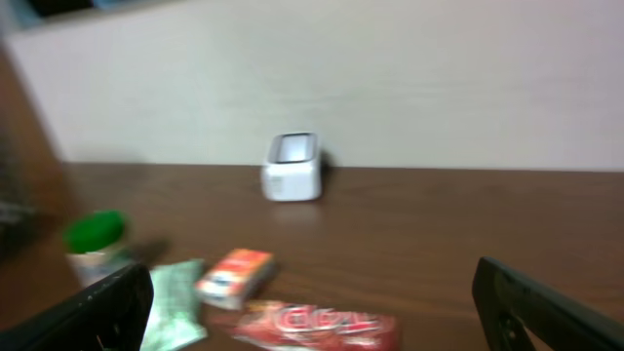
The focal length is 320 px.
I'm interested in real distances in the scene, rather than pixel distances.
- From the spot at (x=82, y=147), how far is the spot at (x=285, y=272)? Round it.
- 0.81 m
- From the spot at (x=300, y=51), how far is the spot at (x=244, y=269)? Round it.
- 0.40 m
- From the spot at (x=119, y=186), how far is the spot at (x=215, y=107)? Round it.
- 0.28 m
- Given the spot at (x=300, y=51) and the spot at (x=119, y=186), return the one farther from the camera.
- The spot at (x=119, y=186)
- what depth is the spot at (x=82, y=147) at
Round it.
- 0.88 m
- What depth would a depth sensor at the camera report for the spot at (x=244, y=269)? Round it.
- 0.35 m
- From the viewpoint of this shot, is the spot at (x=285, y=272) under 0.3 m away? (yes/no)
- No
